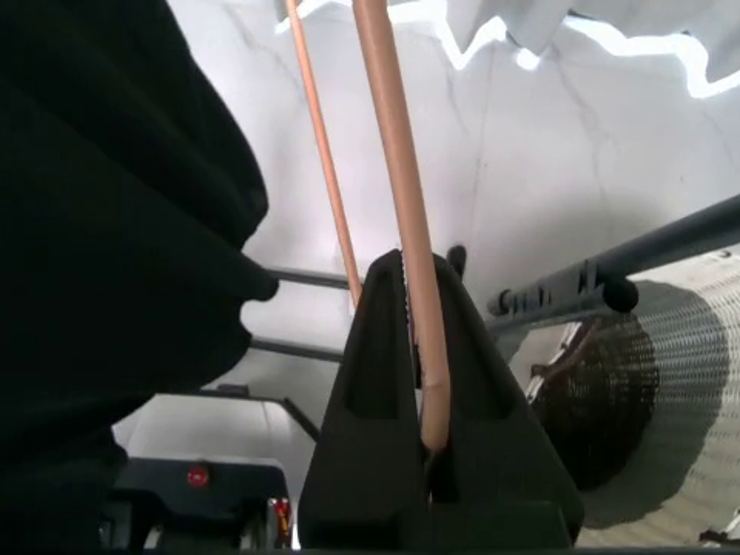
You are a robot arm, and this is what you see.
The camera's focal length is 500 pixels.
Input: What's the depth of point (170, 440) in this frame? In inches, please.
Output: The camera sees point (170, 440) at a depth of 40.0 inches.
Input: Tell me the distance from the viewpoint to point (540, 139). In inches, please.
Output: Along the camera's viewing axis, point (540, 139) is 45.3 inches out.
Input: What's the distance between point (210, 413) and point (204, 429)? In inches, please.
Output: The Euclidean distance from point (210, 413) to point (204, 429) measures 1.3 inches.
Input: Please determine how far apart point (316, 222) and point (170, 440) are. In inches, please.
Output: In the real scene, point (316, 222) and point (170, 440) are separated by 21.6 inches, point to point.
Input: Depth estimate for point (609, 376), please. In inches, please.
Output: The estimated depth of point (609, 376) from the camera is 39.9 inches.
